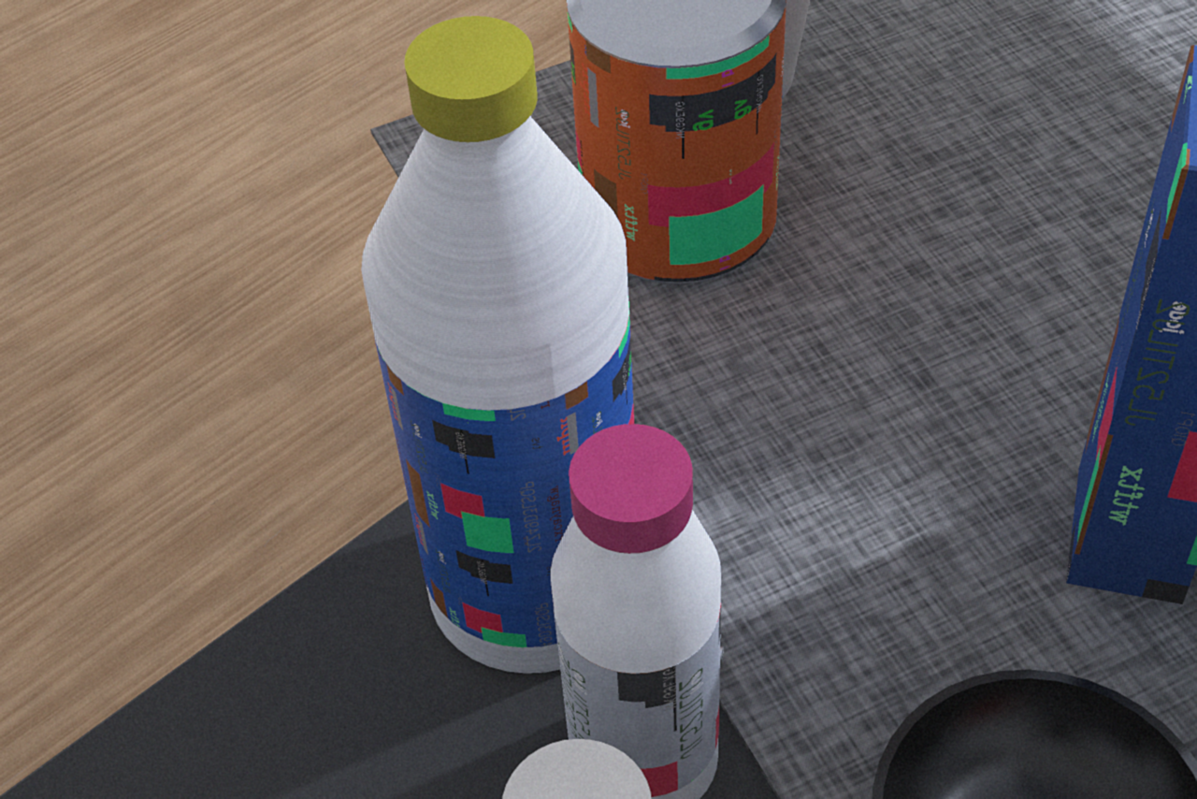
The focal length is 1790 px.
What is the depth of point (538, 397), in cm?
45.8
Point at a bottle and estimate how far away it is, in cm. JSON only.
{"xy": [494, 337], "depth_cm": 44.1}
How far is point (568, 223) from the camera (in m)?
0.441
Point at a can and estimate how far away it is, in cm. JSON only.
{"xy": [681, 127], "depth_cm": 59.9}
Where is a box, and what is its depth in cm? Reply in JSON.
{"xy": [1148, 399], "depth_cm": 49.7}
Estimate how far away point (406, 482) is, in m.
0.518
